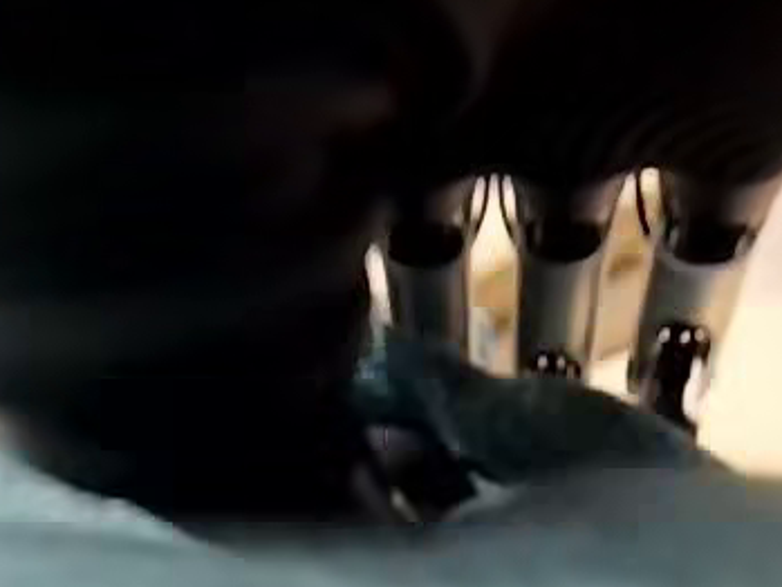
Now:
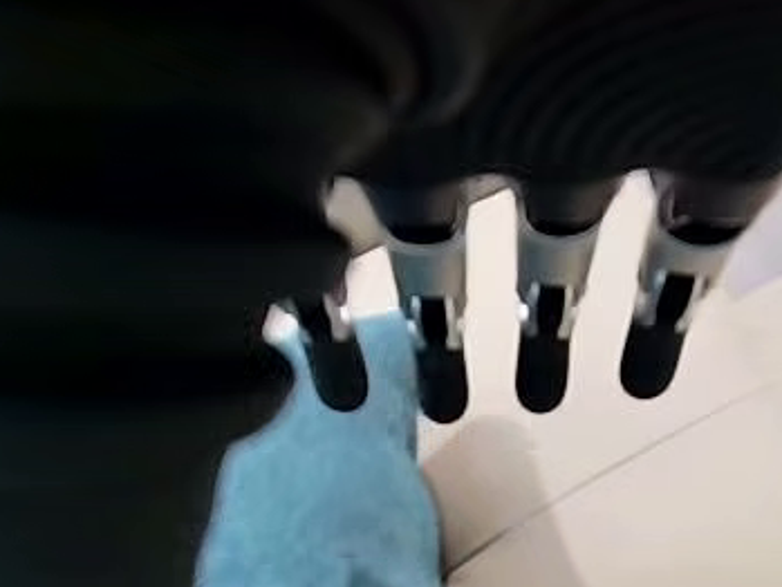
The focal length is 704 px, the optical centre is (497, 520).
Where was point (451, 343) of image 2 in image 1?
moved
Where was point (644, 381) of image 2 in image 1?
moved
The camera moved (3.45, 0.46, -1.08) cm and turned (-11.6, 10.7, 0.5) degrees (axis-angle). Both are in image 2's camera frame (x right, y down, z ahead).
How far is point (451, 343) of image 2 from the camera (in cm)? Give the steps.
In image 1: it moved, so can't triangulate
Depth by eye ≈ 16.0 cm
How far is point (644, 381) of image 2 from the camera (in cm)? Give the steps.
In image 1: it moved, so can't triangulate
Depth by eye ≈ 16.9 cm
